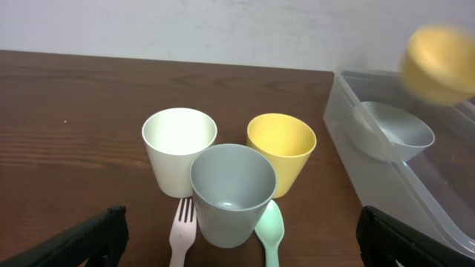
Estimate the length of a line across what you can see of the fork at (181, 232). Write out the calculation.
Real span ≈ 2.5 cm
Endpoints: (171, 230), (195, 235)
Span in the image = √((195 - 171)² + (235 - 230)²) = 25 px
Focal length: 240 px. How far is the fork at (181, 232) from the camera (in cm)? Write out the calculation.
Distance = focal length × real span / span in the image = 240 × 2.5 / 25 = 24.0 cm
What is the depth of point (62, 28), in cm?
51.1
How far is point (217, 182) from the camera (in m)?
0.26
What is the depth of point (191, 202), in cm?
27.7
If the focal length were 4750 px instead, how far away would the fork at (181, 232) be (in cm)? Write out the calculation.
Distance = focal length × real span / span in the image = 4750 × 2.5 / 25 = 475.0 cm
